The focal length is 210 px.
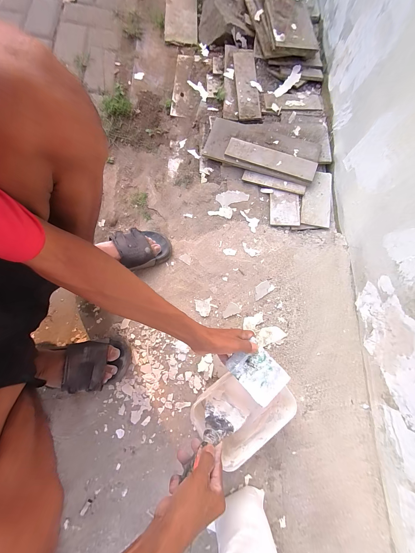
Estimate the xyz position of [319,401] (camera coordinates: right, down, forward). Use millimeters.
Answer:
(275, 305, 519)

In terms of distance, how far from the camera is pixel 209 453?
1.140ft

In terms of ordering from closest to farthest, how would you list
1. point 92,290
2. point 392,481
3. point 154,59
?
point 92,290 → point 392,481 → point 154,59

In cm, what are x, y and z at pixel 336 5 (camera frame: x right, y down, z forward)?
(41.5, -87.0, 67.6)

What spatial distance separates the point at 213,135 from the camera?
2.269 feet

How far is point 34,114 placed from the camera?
0.156 m

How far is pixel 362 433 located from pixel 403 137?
2.225 ft

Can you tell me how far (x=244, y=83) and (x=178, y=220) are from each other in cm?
54.5

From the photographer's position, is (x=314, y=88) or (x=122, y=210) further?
(x=314, y=88)

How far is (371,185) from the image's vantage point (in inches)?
20.84

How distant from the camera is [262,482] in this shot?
1.554ft

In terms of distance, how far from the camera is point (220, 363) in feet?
1.729

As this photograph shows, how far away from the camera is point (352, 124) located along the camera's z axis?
0.608 metres

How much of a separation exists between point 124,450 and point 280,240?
65.7 cm

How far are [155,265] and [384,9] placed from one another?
2.739 feet

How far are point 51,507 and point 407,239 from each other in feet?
2.195

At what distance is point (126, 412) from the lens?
0.498 m

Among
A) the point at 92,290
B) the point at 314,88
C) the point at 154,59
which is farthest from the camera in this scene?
the point at 154,59

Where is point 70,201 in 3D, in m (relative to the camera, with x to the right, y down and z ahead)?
(-0.167, -0.092, 0.258)

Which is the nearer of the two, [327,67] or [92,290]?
[92,290]

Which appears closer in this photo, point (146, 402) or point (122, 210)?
point (146, 402)

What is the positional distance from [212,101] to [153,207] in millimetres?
462

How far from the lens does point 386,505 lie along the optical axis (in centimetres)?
47.1
